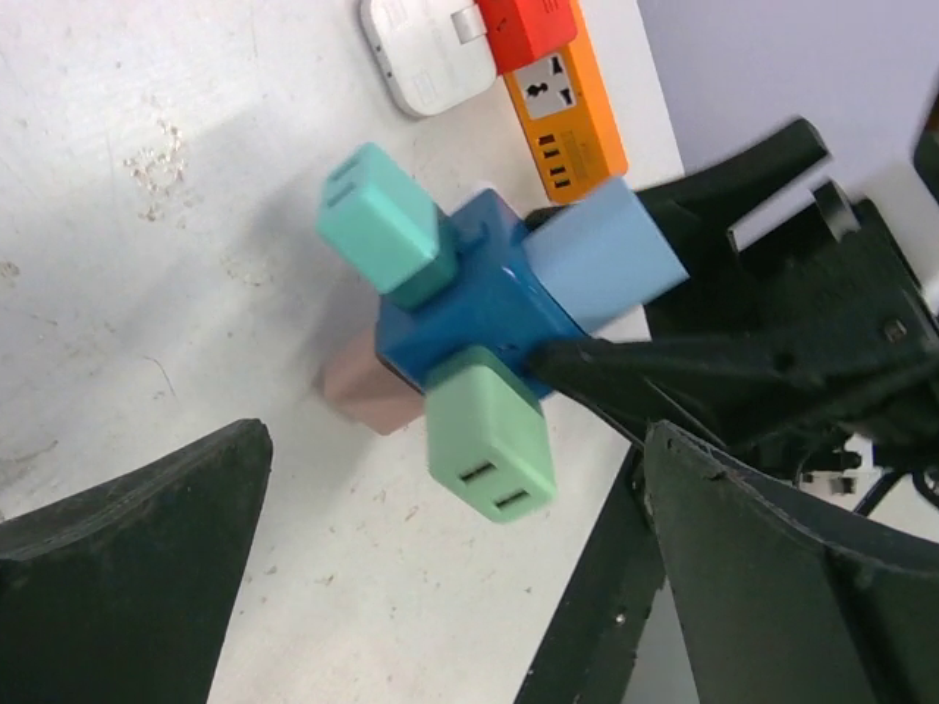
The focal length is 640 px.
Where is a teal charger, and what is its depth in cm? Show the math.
Position in the image: (382, 223)
Edges: (331, 174), (447, 285)
Apparent size = sqrt((447 - 331)^2 + (285 - 174)^2) = 161 px
Real size: about 5.3 cm
Depth = focal length * real size / apparent size = 640 * 5.3 / 161 = 21.1 cm
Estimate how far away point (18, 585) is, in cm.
7.0
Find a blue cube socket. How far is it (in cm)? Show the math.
Position in the image: (602, 260)
Edges: (549, 293), (655, 224)
Apparent size = sqrt((655 - 549)^2 + (293 - 224)^2) = 126 px
Real size: about 4.2 cm
Depth = focal length * real size / apparent size = 640 * 4.2 / 126 = 21.3 cm
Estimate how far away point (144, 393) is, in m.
0.222
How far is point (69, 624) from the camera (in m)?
0.078
